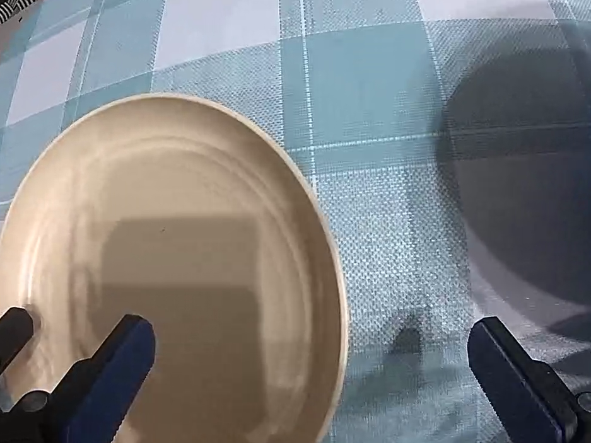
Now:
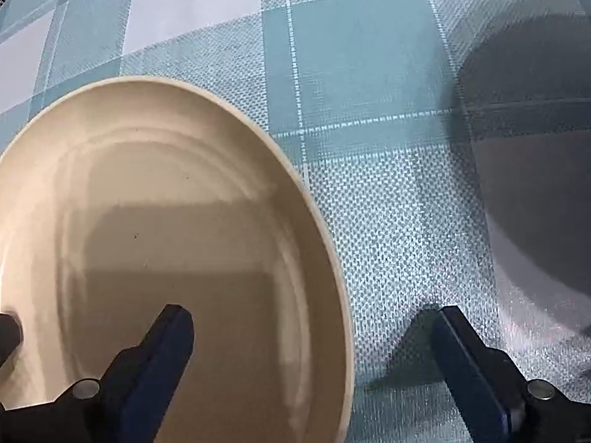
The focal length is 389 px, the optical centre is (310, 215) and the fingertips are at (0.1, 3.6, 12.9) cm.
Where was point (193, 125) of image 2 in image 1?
[218, 137]
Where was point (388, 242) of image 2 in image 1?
[381, 244]
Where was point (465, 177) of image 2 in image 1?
[449, 191]
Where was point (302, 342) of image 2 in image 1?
[304, 333]
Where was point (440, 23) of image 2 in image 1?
[435, 55]
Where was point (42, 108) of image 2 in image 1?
[78, 115]
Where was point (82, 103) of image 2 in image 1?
[119, 114]
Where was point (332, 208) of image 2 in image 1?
[335, 214]
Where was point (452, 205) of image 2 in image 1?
[436, 214]
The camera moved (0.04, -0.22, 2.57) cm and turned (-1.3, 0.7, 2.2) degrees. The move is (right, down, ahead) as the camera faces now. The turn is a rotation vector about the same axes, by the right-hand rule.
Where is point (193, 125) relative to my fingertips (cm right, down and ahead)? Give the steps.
Same point in image 1: (218, 137)
Lens distortion: too large to triangulate
Depth ~ 14.3 cm
Right of the camera ~ -4.5 cm
Down from the camera ~ -3.5 cm
From the fingertips = (right, down, depth) - fingertips = (-4.5, -3.5, 14.3) - (0.1, 3.6, 12.9) = (-4.6, -7.1, 1.4) cm
Between the fingers? no
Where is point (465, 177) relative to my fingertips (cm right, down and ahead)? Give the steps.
Same point in image 1: (449, 191)
Lens distortion: too large to triangulate
Depth ~ 12.7 cm
Right of the camera ~ 5.4 cm
Down from the camera ~ -1.3 cm
From the fingertips = (right, down, depth) - fingertips = (5.4, -1.3, 12.7) - (0.1, 3.6, 12.9) = (5.3, -4.9, -0.2) cm
Between the fingers? no
